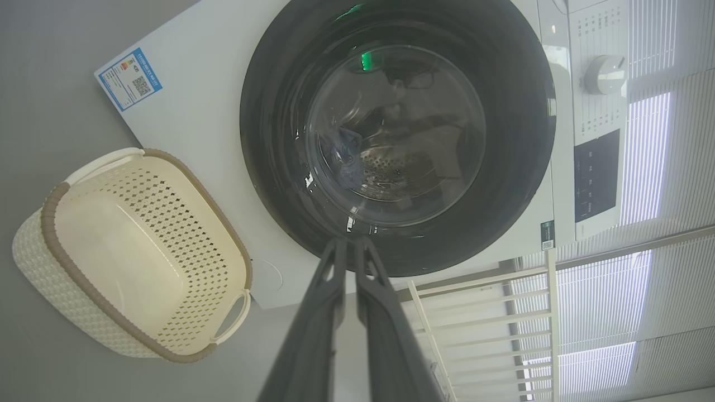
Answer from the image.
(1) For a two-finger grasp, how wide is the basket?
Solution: Something like 0.287 m.
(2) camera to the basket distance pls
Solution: Somewhere near 0.459 m.
